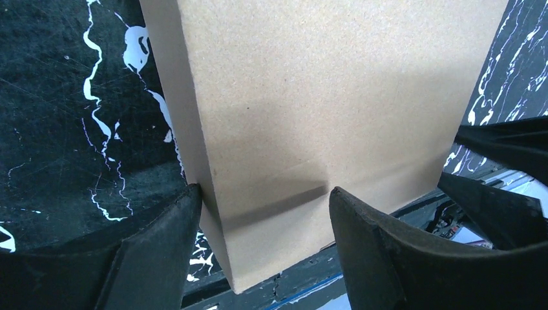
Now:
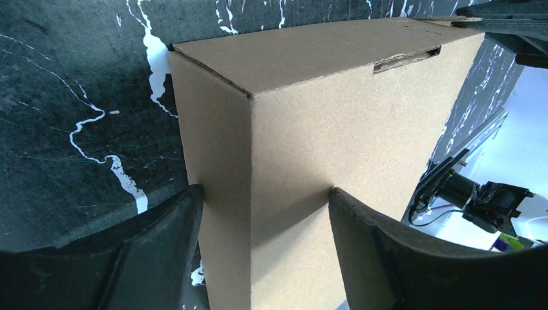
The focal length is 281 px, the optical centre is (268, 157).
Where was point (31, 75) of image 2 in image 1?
out of view
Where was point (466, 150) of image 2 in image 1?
[499, 182]
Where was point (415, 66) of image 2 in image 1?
out of view
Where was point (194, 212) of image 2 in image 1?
on the gripper
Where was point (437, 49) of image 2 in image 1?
out of view
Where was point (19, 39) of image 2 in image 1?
out of view
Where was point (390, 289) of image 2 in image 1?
on the gripper
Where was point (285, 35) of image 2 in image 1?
out of view
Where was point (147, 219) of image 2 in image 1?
on the gripper
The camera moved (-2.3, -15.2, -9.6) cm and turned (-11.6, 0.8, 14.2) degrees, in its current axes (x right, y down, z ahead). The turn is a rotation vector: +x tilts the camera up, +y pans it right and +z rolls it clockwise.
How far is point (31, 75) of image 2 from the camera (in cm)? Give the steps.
Same point in image 1: out of view, so can't triangulate
Depth by eye ≈ 9.6 cm
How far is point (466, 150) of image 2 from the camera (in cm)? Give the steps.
Same point in image 1: (499, 182)
Lens distortion: small
With the camera's turn undone = (499, 182) rotated by (11.6, -0.8, -14.2) degrees = (490, 68)
Disparity in y = 68 - 150 = -82 px
Pixels from centre = 68 - 157 = -89 px
Depth = (focal length * move down - pixels from centre * move ahead) / disparity = (281 * (-15.2) - (-89) * (-9.6)) / (-82) = (-4271.2 - 854.4) / (-82) = -5125.6 / (-82) = 62.5 cm
